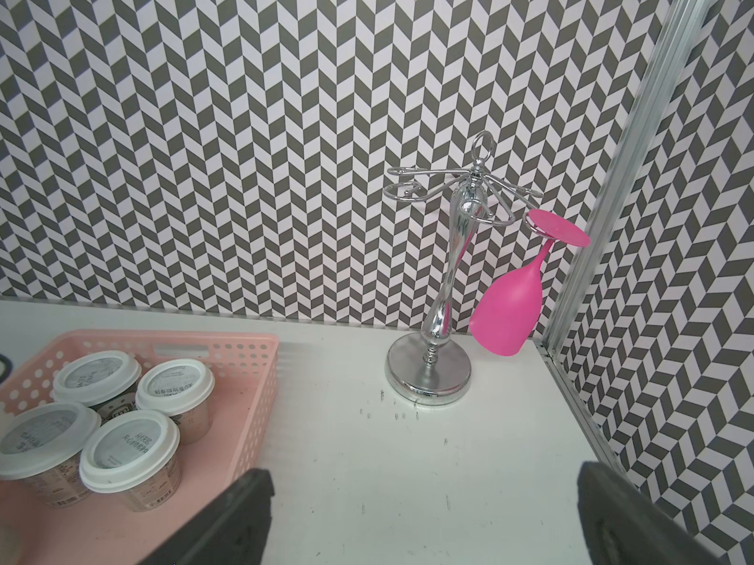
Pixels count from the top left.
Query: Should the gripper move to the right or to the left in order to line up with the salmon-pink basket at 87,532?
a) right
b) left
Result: b) left
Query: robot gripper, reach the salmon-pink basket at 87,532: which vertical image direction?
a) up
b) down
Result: b) down
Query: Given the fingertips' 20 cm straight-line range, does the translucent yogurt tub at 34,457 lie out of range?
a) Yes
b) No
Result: a) Yes
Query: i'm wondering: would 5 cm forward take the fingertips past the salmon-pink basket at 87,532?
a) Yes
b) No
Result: b) No
